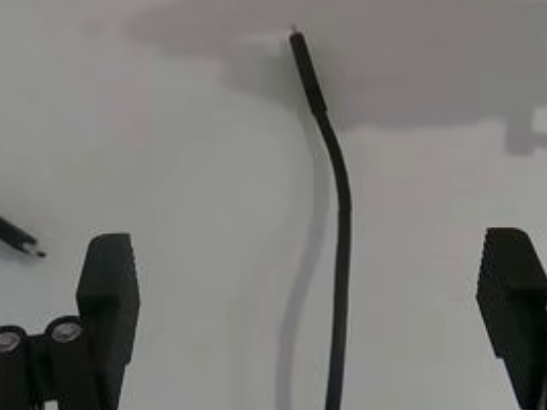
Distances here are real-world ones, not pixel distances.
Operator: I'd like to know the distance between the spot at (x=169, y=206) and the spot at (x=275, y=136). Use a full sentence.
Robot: Between the spot at (x=169, y=206) and the spot at (x=275, y=136), the distance is 5.1 cm.
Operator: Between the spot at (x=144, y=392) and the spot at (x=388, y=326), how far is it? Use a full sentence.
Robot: The spot at (x=144, y=392) lies at a distance from the spot at (x=388, y=326) of about 8.6 cm.
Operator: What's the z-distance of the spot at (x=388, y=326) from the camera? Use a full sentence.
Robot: The camera sees the spot at (x=388, y=326) at a depth of 28.3 cm.
